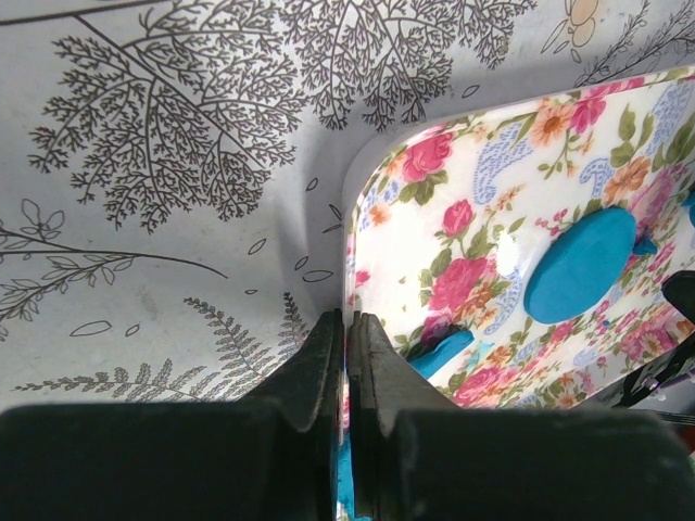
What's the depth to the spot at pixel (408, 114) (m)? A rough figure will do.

0.12 m

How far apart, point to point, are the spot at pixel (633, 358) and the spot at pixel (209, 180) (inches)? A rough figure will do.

13 in

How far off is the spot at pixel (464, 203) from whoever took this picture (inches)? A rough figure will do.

6 in

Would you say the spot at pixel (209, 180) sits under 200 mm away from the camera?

yep

